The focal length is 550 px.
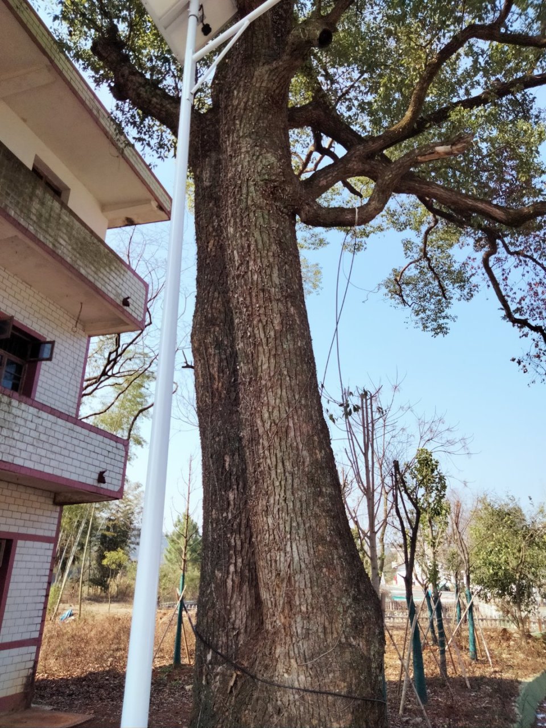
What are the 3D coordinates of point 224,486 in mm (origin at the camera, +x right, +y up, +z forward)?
(-353, -899, 4051)

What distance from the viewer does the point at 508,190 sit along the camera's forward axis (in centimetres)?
831

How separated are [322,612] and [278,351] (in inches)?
67.7

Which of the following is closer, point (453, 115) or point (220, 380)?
point (220, 380)

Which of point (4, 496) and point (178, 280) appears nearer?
point (178, 280)

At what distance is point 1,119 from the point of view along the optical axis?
330 inches

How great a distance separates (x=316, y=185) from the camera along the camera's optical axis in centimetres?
528

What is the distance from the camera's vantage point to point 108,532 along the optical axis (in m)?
27.7

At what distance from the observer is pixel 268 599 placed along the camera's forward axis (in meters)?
3.36

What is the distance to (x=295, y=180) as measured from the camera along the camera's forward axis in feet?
15.5

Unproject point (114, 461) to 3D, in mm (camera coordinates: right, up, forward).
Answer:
(-2594, -1597, 9039)

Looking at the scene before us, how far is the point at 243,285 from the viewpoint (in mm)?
4207

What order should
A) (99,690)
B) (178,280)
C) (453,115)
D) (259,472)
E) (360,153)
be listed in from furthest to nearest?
(99,690) > (453,115) > (360,153) > (259,472) > (178,280)

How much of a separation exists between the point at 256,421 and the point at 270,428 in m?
0.12

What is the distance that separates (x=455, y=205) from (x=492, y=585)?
12097mm

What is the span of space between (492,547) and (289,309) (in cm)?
1387

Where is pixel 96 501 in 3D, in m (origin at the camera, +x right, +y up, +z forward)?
(-2.94, -2.29, 9.20)

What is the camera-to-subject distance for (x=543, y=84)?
7434mm

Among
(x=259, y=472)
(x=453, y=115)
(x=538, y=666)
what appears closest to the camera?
(x=259, y=472)

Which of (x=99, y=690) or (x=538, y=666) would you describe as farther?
(x=538, y=666)

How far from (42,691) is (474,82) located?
38.3 feet

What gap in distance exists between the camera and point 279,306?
13.5 ft

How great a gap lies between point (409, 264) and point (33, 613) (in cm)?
876
